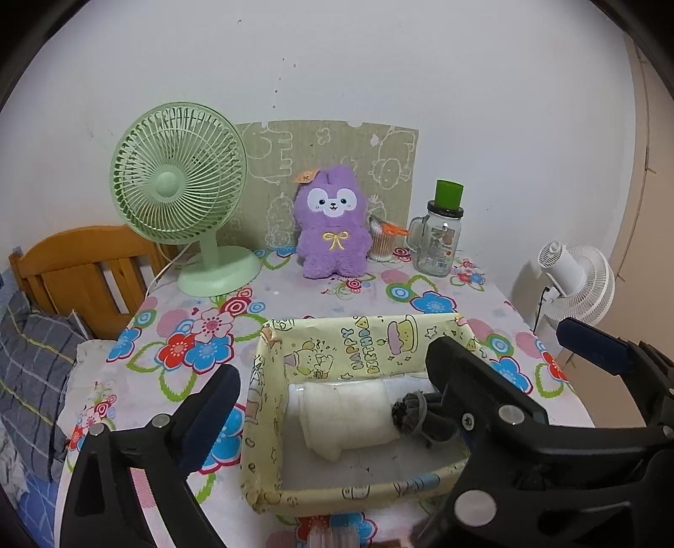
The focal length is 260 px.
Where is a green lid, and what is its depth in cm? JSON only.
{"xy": [449, 194], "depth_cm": 41.4}
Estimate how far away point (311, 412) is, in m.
0.21
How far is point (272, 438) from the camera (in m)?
0.17
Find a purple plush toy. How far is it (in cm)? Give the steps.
Location: (331, 227)
Endpoints: (297, 227), (367, 219)
Apparent size = √((367 − 297)² + (227 − 219)²) = 70 px
Actual size ≈ 13.1 cm
Depth = focal length × actual size ÷ apparent size = 260 × 13.1 ÷ 70 = 48.7 cm
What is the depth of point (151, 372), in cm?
27.0
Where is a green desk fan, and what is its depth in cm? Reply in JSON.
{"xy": [177, 198], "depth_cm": 27.8}
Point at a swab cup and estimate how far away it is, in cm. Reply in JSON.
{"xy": [381, 244], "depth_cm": 51.7}
